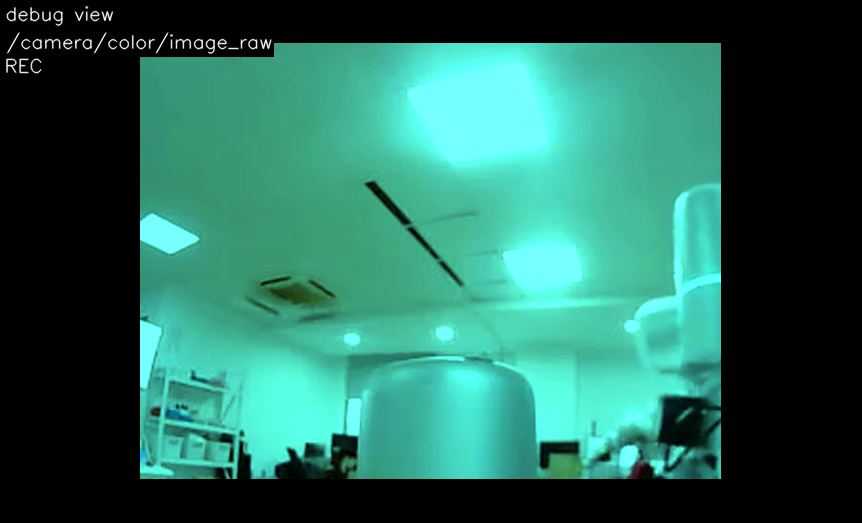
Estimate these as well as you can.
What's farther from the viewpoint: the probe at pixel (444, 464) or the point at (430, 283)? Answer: point at (430, 283)
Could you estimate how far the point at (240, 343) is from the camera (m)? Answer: 4.87
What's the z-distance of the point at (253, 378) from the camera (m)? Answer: 4.89
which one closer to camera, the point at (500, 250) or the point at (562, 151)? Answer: point at (562, 151)
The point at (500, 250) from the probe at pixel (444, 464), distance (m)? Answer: 3.38
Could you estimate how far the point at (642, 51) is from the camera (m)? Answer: 1.56
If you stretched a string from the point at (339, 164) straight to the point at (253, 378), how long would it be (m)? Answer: 3.62
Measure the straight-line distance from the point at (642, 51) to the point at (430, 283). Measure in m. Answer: 2.96
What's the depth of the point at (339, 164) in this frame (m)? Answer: 2.56
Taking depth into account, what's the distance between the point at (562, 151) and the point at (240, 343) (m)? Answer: 4.50
